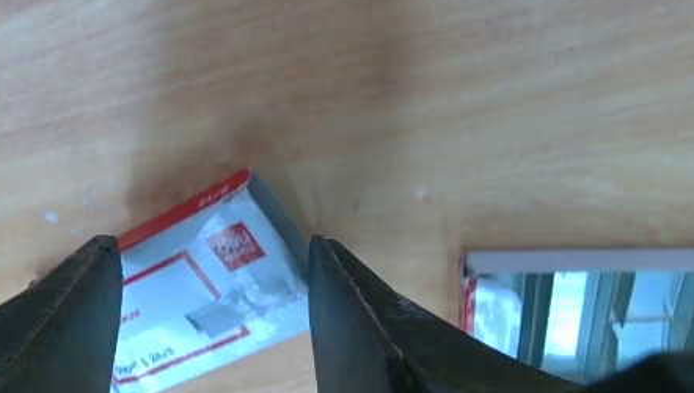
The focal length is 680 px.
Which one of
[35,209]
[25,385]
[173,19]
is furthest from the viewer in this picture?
[35,209]

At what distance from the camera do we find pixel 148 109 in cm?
14.1

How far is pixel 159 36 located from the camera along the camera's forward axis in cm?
13.3

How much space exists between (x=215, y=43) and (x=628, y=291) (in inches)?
4.04

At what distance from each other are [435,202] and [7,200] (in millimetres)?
101

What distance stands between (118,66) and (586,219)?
10.5cm

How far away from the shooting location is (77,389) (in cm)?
10.0

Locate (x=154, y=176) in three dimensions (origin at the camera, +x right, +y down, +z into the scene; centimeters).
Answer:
(-4.4, -0.4, 15.0)

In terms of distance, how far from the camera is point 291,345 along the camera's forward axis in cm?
17.5

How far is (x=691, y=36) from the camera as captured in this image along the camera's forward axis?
13.6cm

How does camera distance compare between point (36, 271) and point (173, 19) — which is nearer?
point (173, 19)

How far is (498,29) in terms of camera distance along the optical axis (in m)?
0.135

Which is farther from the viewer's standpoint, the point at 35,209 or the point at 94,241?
the point at 35,209

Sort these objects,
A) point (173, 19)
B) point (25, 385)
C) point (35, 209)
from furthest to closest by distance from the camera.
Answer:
point (35, 209) → point (173, 19) → point (25, 385)

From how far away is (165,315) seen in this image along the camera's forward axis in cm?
15.5

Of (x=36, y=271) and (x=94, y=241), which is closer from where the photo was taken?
(x=94, y=241)

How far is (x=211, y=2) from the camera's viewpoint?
0.130m

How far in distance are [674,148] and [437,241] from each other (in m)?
0.050

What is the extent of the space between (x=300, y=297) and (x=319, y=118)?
0.041 metres

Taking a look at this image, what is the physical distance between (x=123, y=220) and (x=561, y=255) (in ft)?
0.326

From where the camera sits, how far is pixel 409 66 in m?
0.138

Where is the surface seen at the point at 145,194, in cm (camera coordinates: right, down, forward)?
(-4.7, -0.1, 15.2)

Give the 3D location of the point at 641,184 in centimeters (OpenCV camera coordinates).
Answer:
(5.9, -0.3, 15.2)
